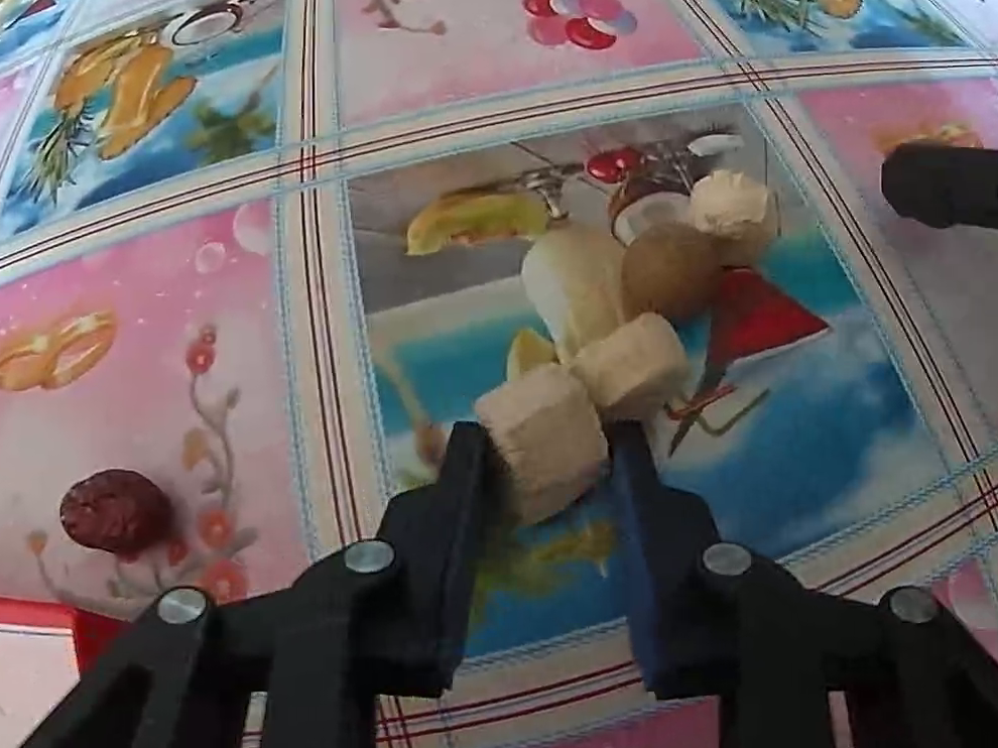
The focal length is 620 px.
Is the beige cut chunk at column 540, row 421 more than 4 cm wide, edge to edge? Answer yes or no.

no

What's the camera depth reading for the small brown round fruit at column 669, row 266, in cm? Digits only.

13.1

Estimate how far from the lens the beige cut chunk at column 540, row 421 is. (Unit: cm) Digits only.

11.1

